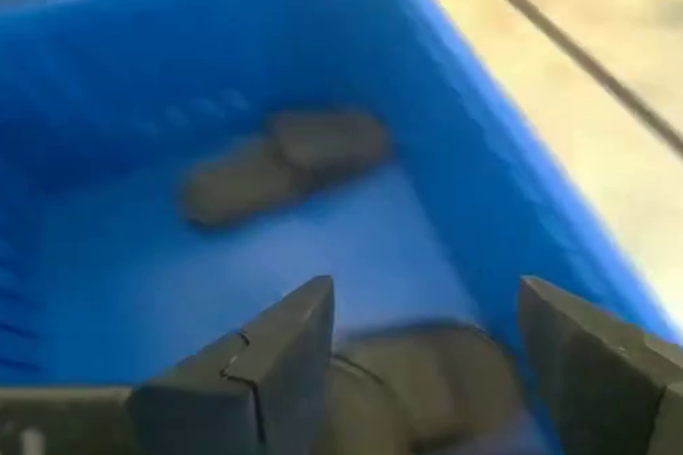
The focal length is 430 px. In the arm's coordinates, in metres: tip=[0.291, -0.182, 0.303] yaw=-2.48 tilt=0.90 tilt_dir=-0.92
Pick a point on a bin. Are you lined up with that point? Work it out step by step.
Bin: at (116, 82)
Where the gripper would land, going straight down: (395, 423)
Offset right in the picture ≈ -0.259 m
Offset up in the picture ≈ 0.281 m
Picture right, in the arm's axes = (cos(yaw), sin(yaw)) = (cos(-2.48), sin(-2.48)) = (-0.789, -0.614)
Picture up, in the arm's axes = (-sin(yaw), cos(yaw)) = (0.614, -0.789)
Move = offset right · picture right + offset up · picture up = -0.259 · (-0.789, -0.614) + 0.281 · (0.614, -0.789) = (0.377, -0.063) m
Target = tip + move = (0.291, -0.182) + (0.377, -0.063) = (0.668, -0.245) m
Length of the move = √(0.377² + (-0.063)²) = 0.382 m
Lined up (within 0.02 m)? 0.382 ≥ 0.02, so no
